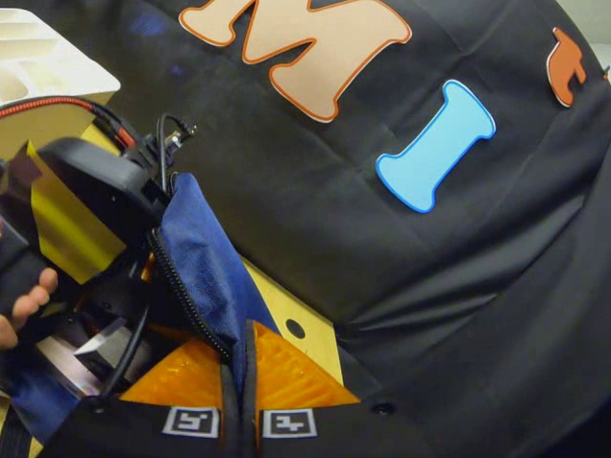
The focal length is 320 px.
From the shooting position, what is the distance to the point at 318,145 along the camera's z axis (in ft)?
1.795

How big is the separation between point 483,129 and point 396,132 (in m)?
0.205

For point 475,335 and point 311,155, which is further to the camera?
point 475,335

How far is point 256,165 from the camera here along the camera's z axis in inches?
22.20

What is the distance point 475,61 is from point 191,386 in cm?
70.2

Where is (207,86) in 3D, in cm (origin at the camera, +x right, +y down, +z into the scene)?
(-17.4, -30.1, 49.5)

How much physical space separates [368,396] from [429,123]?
78.7 cm

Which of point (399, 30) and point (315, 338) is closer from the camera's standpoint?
point (399, 30)

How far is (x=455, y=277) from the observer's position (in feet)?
2.175

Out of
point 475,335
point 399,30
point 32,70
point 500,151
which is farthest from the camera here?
point 475,335

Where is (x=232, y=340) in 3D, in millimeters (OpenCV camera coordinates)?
(-25, 48, 107)

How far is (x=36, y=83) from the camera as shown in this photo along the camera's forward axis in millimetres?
223

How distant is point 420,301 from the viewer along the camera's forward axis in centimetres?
68.7

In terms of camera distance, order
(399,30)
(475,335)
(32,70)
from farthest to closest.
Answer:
(475,335), (399,30), (32,70)

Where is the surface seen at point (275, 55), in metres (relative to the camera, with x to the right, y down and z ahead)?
(-0.041, -0.349, 0.466)

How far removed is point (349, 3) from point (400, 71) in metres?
0.174

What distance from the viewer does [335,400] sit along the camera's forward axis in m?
0.084

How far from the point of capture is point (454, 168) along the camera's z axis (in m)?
0.562

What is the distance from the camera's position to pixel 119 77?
476 millimetres

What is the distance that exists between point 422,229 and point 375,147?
0.717 feet

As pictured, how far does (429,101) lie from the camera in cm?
50.9

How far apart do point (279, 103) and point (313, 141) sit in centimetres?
10.2

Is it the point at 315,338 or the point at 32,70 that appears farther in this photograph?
the point at 315,338
